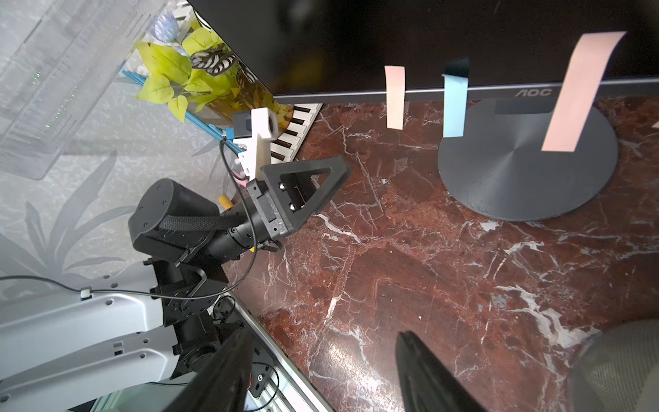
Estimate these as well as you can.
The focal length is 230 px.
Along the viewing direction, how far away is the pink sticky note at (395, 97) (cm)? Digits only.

25.4

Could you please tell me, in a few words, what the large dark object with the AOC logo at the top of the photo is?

A computer monitor

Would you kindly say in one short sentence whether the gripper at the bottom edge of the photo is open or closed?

The gripper is open, with a gap between its two dark fingers.

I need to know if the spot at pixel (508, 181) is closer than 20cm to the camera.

No

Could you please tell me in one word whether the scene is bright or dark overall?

Bright

